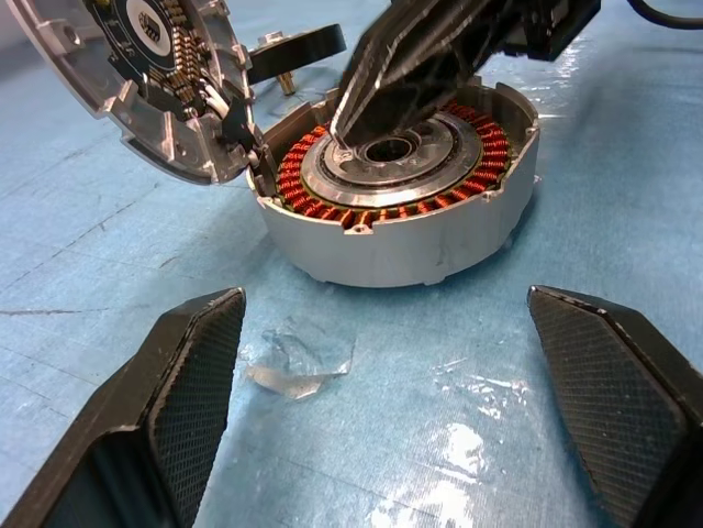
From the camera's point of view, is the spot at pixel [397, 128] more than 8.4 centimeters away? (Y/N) Y
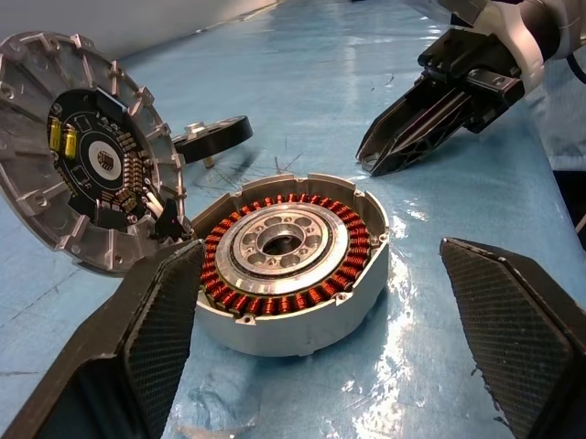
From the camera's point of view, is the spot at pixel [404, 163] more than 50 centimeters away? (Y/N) N
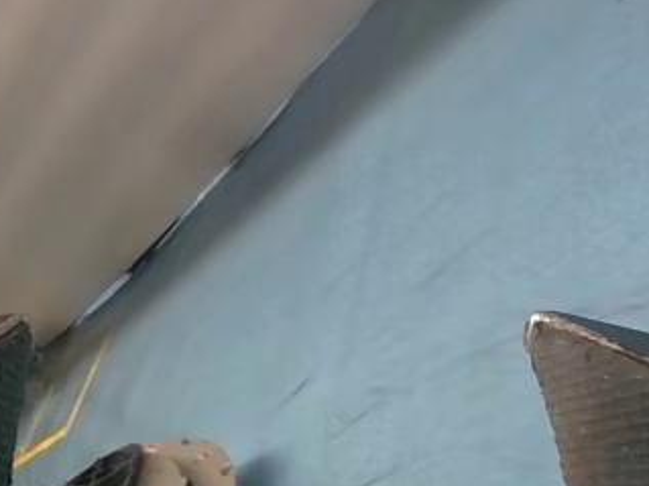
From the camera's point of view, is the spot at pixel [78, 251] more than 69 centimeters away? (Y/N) Y
